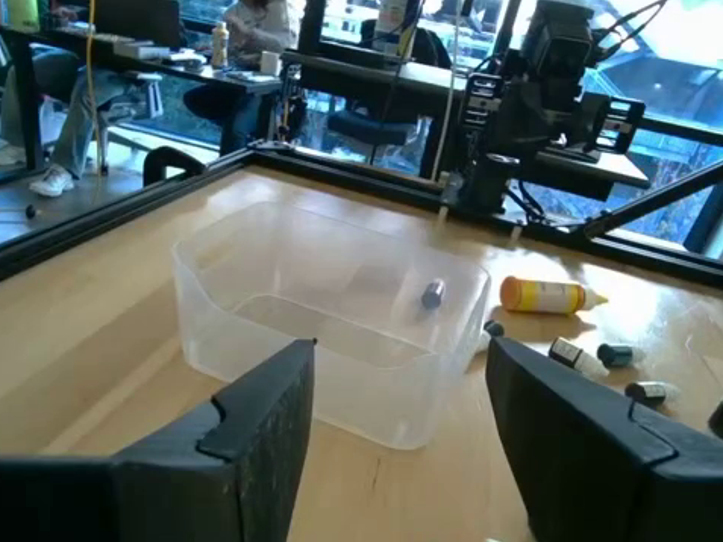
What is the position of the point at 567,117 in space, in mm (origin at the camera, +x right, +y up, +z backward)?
(217, 162, -523)

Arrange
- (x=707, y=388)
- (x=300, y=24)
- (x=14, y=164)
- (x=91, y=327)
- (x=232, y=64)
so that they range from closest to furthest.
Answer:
(x=91, y=327) → (x=707, y=388) → (x=300, y=24) → (x=232, y=64) → (x=14, y=164)

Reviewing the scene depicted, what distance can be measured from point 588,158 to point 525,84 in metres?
0.529

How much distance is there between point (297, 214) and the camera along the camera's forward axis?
1.385ft

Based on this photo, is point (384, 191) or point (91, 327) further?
point (384, 191)

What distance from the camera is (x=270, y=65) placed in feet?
6.575

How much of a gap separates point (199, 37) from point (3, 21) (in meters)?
0.774

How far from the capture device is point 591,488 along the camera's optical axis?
6.7 cm

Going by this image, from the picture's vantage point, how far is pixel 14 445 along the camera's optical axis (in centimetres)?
24.1

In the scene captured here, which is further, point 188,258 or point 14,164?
point 14,164

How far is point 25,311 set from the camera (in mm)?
337

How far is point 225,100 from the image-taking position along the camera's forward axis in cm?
205.0

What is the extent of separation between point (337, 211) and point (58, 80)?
112.90 inches

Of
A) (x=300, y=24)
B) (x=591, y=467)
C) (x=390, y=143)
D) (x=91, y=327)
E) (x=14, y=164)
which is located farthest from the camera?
(x=14, y=164)

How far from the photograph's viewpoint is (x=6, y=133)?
2791 mm

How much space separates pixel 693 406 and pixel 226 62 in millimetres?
2104

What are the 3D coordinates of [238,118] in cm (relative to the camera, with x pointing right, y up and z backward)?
(-50.9, 62.9, -201.3)

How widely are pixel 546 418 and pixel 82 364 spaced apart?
0.308 meters

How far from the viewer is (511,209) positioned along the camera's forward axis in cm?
74.0

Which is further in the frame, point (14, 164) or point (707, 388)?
point (14, 164)

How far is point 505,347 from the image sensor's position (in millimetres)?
96

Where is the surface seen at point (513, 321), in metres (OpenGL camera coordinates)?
(0.147, -0.049, -0.481)

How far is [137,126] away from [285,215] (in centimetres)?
280.4
